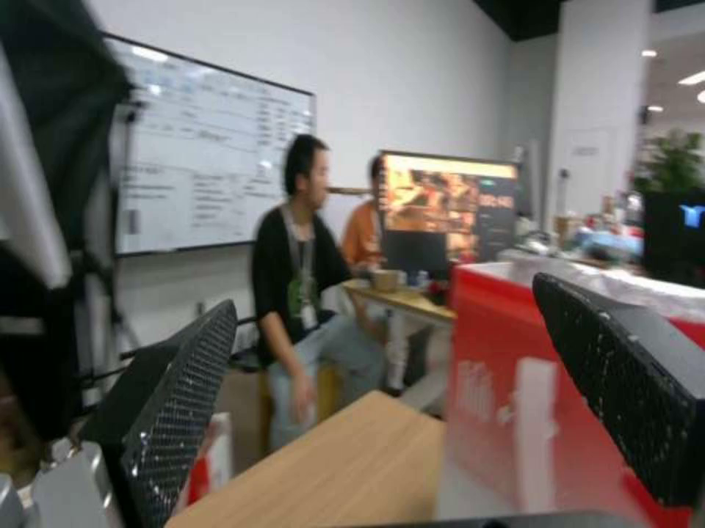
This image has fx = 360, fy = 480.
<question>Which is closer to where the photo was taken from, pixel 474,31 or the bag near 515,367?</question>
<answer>The bag near 515,367 is nearer the lens.</answer>
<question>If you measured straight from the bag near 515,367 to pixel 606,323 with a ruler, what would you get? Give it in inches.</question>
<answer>About 10 inches apart.</answer>
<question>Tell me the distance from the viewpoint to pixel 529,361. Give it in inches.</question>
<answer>I'd estimate 12 inches.</answer>
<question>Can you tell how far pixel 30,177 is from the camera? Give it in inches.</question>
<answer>Pixel 30,177 sits about 28 inches away.</answer>
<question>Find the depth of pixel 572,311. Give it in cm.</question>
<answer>I'd estimate 10 centimetres.</answer>
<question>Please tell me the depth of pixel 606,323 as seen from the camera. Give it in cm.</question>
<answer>Roughly 9 centimetres.</answer>
